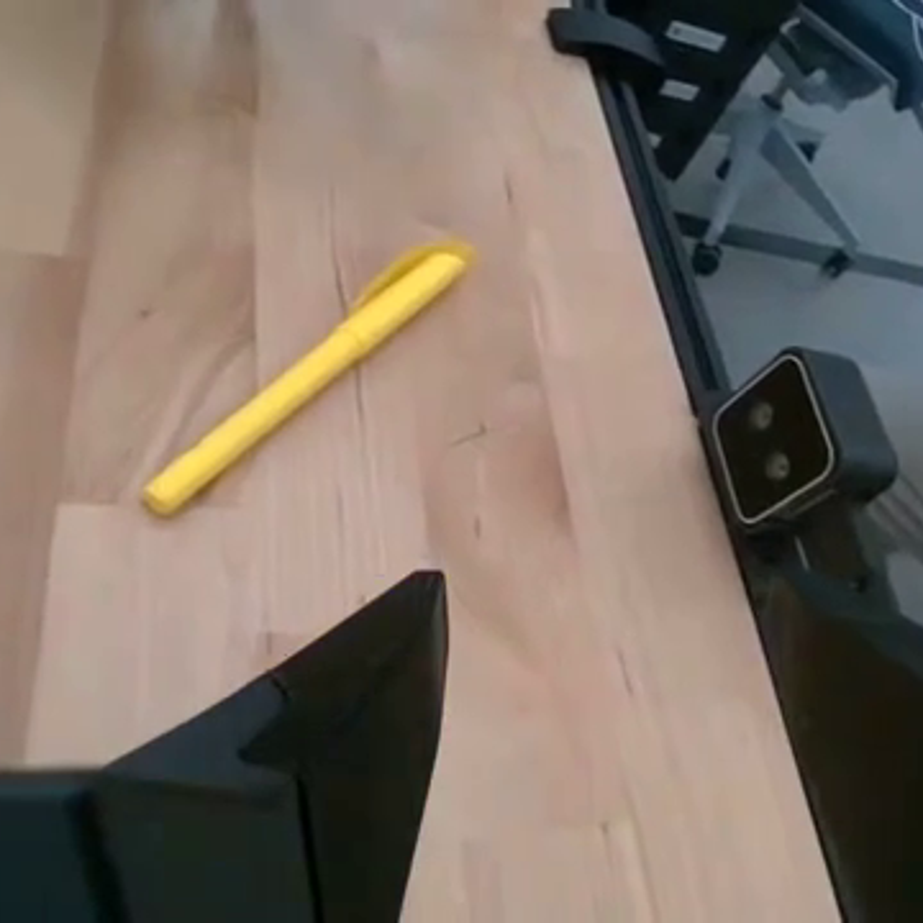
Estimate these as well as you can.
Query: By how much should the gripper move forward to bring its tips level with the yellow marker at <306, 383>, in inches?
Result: 5.2
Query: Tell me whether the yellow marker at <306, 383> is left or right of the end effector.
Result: left
